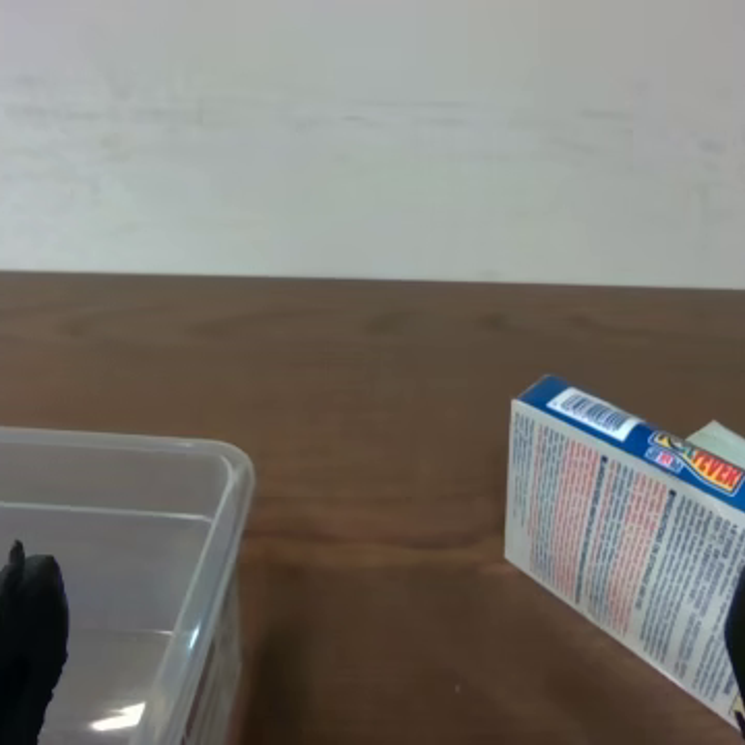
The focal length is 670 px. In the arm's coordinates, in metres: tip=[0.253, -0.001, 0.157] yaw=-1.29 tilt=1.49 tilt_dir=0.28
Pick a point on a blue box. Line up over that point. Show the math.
Blue box: at (733, 549)
Going straight down, the gripper lands: below the image
Error right in the image ≈ 0.111 m
Error up in the image ≈ 0.100 m
Image right, in the arm's axes = (cos(yaw), sin(yaw)) = (cos(-1.29), sin(-1.29)) = (0.277, -0.961)
Image up, in the arm's axes = (-sin(yaw), cos(yaw)) = (0.961, 0.277)
Move = error right × image right + error up × image up = 0.111 × (0.277, -0.961) + 0.100 × (0.961, 0.277) = (0.127, -0.079) m
Target = tip + move = (0.253, -0.001) + (0.127, -0.079) = (0.380, -0.080) m
Distance to move = √(0.127² + (-0.079)²) = 0.150 m
Lined up already (within 0.02 m)? 0.150 ≥ 0.02, so no
